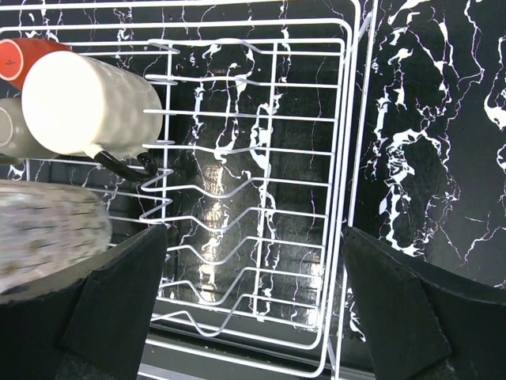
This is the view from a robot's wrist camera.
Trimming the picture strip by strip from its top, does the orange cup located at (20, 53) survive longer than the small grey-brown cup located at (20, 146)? no
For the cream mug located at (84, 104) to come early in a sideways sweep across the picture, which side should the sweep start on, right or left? left
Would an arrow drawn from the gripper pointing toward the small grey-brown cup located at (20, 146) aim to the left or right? left
